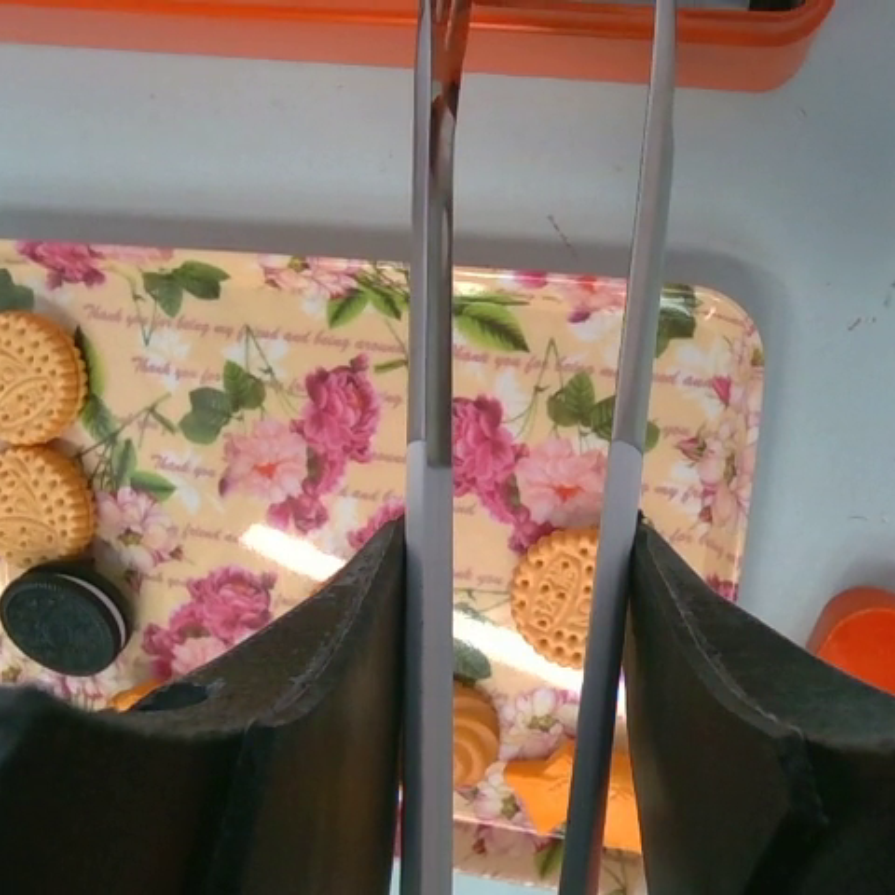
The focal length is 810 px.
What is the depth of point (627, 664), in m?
0.121
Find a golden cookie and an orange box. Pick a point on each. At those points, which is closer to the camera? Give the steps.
Golden cookie: pixel (19, 364), depth ≈ 28.4 cm
Orange box: pixel (578, 41), depth ≈ 20.5 cm
Depths: 20.5 < 28.4
Answer: orange box
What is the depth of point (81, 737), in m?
0.038
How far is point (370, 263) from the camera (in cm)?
25.4
